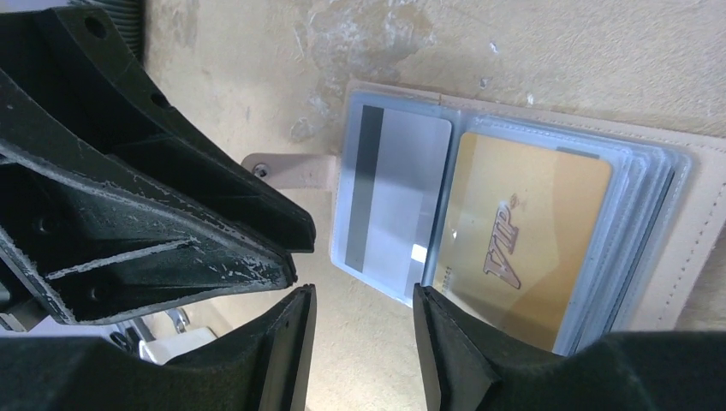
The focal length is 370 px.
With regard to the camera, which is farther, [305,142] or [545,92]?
[305,142]

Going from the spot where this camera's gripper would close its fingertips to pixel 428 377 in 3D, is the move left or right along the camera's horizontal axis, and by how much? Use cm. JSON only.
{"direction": "right", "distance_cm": 2.2}

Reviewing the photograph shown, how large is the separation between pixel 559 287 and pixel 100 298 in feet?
0.54

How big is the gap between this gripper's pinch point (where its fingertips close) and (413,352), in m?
0.08

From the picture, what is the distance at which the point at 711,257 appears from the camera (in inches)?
4.37

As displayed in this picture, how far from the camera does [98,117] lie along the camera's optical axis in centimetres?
13.7

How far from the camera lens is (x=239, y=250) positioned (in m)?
0.12

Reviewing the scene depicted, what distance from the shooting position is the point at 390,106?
17.6 cm

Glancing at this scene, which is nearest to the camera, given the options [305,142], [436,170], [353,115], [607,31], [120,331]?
[607,31]

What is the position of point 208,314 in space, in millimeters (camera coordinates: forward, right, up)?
(387, -169, -109)

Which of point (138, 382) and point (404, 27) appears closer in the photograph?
point (138, 382)

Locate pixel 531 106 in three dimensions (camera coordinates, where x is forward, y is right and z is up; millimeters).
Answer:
(139, 61, 39)

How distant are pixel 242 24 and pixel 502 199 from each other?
224 millimetres

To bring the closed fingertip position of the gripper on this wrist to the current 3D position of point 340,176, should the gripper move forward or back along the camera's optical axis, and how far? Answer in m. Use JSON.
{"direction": "forward", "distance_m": 0.059}

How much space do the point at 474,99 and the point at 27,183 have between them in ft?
0.53

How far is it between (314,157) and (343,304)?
0.305 feet

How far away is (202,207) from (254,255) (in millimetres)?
23

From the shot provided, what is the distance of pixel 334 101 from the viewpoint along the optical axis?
209 mm

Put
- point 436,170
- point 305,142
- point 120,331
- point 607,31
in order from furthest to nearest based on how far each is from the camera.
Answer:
point 120,331 > point 305,142 > point 436,170 > point 607,31

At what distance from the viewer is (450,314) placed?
10.5 cm

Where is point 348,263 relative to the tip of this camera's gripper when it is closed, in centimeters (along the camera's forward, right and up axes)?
(6.1, -1.0, -0.3)

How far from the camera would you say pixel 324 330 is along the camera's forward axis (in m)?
0.25

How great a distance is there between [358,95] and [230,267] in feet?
0.35

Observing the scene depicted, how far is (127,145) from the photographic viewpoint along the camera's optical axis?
0.14m

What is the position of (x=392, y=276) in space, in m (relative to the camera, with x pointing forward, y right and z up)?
(0.190, 0.012, -0.033)

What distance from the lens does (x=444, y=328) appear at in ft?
0.33
